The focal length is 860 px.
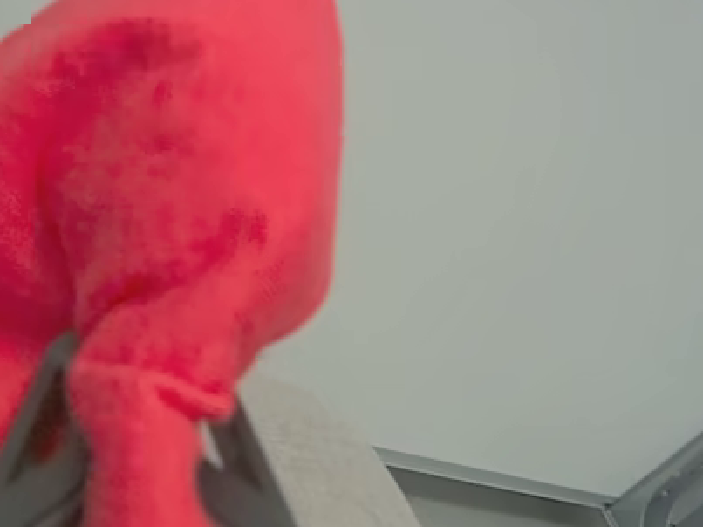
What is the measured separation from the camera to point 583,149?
0.593 metres

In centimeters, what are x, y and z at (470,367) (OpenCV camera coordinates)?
(9.1, 8.5, 72.6)

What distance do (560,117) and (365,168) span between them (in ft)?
0.399

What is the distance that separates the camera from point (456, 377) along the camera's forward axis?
0.732m

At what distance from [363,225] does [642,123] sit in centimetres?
18.1

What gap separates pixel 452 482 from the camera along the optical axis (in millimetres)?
796

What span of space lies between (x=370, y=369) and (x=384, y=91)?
255 millimetres

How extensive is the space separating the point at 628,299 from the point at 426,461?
8.93 inches

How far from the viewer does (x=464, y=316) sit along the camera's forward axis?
26.75 inches

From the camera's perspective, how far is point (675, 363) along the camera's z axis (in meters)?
0.804

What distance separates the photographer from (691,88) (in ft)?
1.919

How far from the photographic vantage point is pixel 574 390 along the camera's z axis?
2.605ft

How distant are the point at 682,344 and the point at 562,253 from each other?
7.51 inches

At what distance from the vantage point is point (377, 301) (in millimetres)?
640

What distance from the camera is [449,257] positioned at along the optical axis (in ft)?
2.062

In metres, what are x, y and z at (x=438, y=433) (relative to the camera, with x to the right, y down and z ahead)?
(0.074, 0.151, 0.786)

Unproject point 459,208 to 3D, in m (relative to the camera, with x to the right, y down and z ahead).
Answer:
(0.067, -0.036, 0.599)
